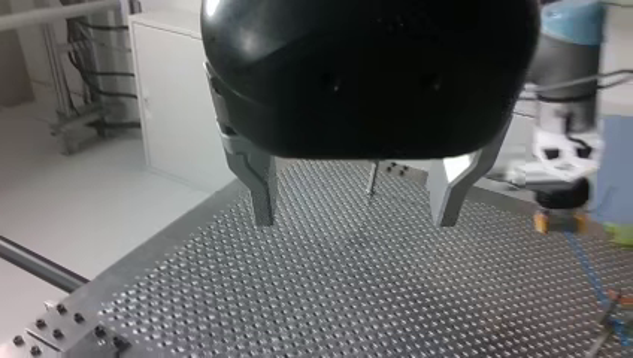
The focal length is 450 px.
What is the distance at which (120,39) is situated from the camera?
7.200 feet

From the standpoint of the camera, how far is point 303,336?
23.46 inches

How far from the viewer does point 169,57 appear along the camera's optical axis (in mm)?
1786

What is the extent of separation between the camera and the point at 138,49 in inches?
72.74

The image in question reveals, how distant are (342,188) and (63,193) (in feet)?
5.161

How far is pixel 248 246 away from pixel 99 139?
6.617ft

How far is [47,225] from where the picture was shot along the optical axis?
5.865 ft

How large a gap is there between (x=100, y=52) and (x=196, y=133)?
811 millimetres

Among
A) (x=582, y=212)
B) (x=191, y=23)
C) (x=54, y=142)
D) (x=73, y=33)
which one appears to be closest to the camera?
(x=582, y=212)

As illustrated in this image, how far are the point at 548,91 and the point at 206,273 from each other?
525 mm

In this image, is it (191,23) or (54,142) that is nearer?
(191,23)

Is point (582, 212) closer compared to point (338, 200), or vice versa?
point (582, 212)

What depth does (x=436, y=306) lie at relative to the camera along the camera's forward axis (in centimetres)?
66.8

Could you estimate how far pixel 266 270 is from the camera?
2.280 feet

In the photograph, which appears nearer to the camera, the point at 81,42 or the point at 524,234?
the point at 524,234

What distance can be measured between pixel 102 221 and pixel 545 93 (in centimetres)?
174.7

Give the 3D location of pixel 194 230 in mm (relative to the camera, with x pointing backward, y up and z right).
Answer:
(-759, -62, -212)

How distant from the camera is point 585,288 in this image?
73.5 centimetres

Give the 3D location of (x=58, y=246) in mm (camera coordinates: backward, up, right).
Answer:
(-1694, -200, -977)

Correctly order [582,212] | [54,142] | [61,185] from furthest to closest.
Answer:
[54,142], [61,185], [582,212]

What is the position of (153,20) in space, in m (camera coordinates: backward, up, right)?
(-1.783, 0.678, -0.660)

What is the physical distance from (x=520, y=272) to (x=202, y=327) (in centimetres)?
51.3

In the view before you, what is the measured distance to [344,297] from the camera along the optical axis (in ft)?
2.174
